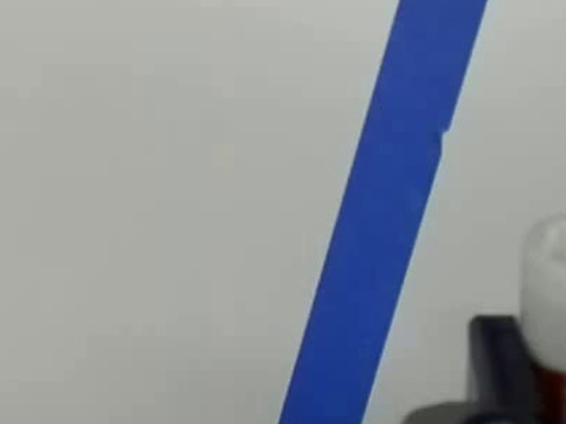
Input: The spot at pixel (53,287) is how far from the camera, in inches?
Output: Roughly 12.6 in from the viewpoint.
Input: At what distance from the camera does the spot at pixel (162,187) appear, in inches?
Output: Maybe 12.2 in.
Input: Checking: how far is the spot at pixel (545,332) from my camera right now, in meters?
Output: The depth is 0.154 m.
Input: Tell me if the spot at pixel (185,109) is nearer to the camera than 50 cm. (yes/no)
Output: yes
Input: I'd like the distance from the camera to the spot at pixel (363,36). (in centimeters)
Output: 29.2 cm or so.
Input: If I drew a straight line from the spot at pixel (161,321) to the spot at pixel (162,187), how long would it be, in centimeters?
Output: Approximately 4.0 cm.
